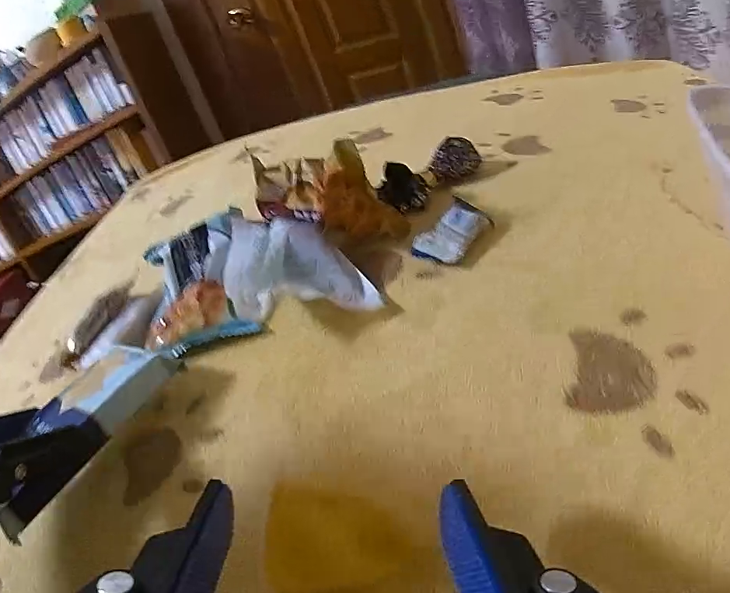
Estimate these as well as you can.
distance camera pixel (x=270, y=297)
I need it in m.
0.22 m
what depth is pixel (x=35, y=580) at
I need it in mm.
157 mm
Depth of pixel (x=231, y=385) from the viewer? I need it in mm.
228 mm
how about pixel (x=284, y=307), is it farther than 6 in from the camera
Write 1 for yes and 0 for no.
1
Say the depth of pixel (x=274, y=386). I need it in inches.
9 in
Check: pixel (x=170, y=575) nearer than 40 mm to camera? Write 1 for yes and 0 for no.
0
